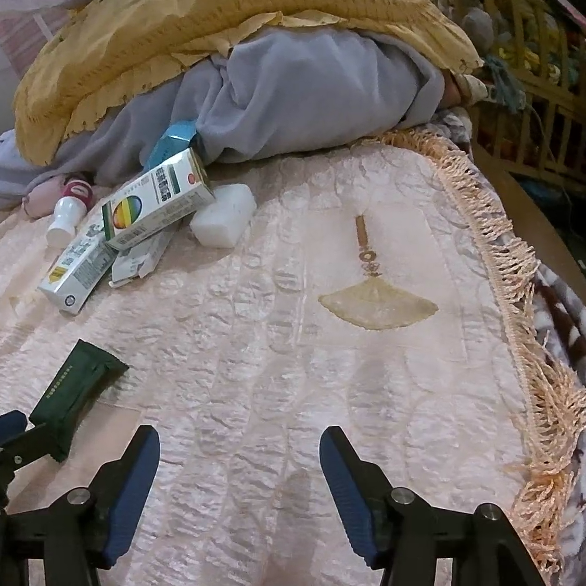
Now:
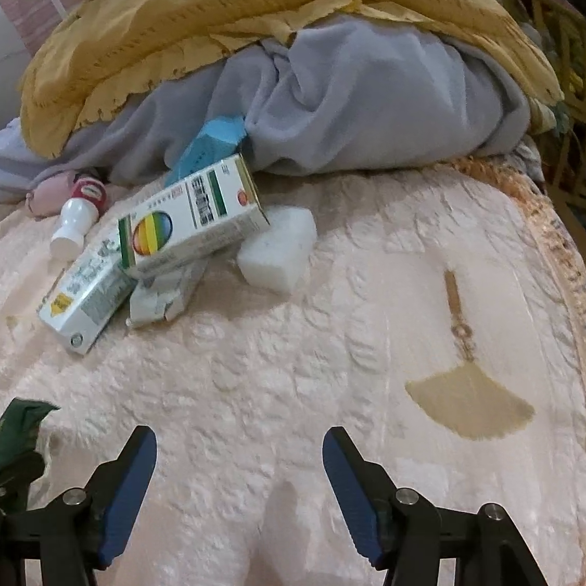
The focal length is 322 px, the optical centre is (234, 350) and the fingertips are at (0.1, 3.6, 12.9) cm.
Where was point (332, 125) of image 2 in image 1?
[261, 118]
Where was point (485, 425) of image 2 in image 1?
[389, 320]
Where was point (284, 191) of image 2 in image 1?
[235, 176]
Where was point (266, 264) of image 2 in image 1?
[211, 224]
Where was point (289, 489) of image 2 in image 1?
[227, 379]
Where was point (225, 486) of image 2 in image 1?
[179, 383]
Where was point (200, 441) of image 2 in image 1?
[163, 357]
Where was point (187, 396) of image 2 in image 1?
[154, 328]
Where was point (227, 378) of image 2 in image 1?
[184, 311]
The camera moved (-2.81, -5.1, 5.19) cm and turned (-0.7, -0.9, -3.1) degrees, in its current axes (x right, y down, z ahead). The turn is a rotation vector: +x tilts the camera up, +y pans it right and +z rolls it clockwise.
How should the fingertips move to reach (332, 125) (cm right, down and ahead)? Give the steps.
In image 1: (261, 118)
Lens distortion: too large to triangulate
Depth by eye ≈ 17.0 cm
Right of the camera ≈ 6.6 cm
Down from the camera ≈ -15.2 cm
From the fingertips = (right, down, depth) - fingertips = (6.6, -15.2, 17.0) - (0.1, 3.6, 12.9) = (6.5, -18.8, 4.1) cm
Between the fingers? no
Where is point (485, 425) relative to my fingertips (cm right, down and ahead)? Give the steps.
In image 1: (389, 320)
Lens distortion: too large to triangulate
Depth by eye ≈ 11.7 cm
Right of the camera ≈ 12.1 cm
Down from the camera ≈ 3.6 cm
From the fingertips = (right, down, depth) - fingertips = (12.1, 3.6, 11.7) - (0.1, 3.6, 12.9) = (12.0, 0.0, -1.2) cm
Between the fingers? no
